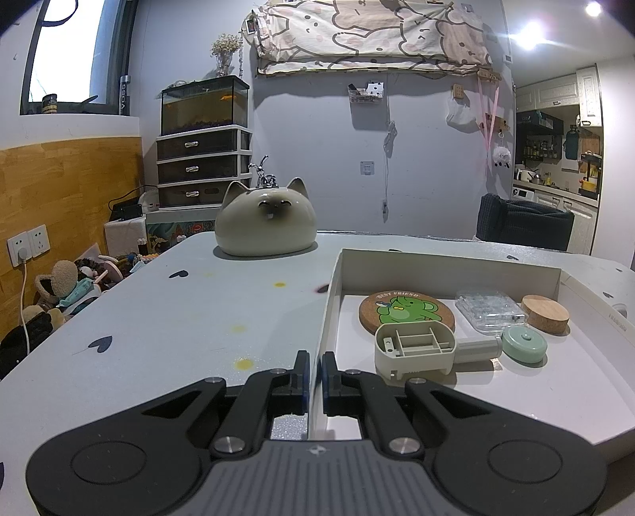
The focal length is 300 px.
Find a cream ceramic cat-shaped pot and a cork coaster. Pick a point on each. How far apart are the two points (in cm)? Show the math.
Cream ceramic cat-shaped pot: at (261, 221), depth ≈ 45.0 cm
Cork coaster: at (380, 309), depth ≈ 29.6 cm
Difference in the image plane ≈ 19.7 cm
Depth difference = 45.0 - 29.6 = 15.4 cm
Total distance = √(difference in the image plane² + depth difference²) = √(19.7² + 15.4²) = 25.0 cm
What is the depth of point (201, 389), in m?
0.086
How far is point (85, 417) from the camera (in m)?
0.154
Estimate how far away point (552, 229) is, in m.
0.690
